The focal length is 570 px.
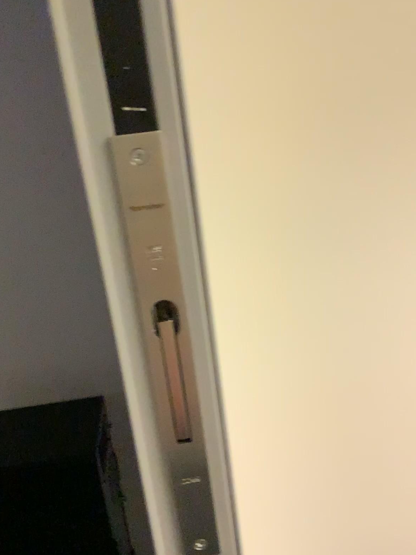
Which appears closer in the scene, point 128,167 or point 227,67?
point 128,167

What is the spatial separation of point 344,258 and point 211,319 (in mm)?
873

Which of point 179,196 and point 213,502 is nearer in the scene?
point 179,196

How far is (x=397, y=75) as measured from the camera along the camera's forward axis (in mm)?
1132

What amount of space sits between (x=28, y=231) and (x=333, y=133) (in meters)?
0.66

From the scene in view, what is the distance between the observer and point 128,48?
325mm

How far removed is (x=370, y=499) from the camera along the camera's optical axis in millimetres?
1518

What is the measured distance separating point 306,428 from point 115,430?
0.47 meters

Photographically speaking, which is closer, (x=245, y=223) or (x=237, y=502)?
(x=245, y=223)

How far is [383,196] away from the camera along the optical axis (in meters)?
1.22

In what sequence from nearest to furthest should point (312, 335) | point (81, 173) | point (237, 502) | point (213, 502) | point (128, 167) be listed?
1. point (128, 167)
2. point (213, 502)
3. point (81, 173)
4. point (312, 335)
5. point (237, 502)

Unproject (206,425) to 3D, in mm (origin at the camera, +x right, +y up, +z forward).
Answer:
(-1, -107, 411)

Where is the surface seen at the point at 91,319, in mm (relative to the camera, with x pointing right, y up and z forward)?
(-253, -91, 1240)

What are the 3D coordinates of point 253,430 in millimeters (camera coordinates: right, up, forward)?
(113, -379, 1404)

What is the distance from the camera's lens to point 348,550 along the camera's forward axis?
1575 mm

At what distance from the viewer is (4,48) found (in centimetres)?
104

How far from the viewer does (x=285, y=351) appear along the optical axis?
1.33 meters

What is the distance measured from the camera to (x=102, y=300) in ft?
4.01

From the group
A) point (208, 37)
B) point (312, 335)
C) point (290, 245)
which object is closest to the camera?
point (208, 37)

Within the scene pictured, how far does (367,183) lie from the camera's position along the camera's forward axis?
47.6 inches

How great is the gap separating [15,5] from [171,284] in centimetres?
88

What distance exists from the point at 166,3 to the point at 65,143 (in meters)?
0.85
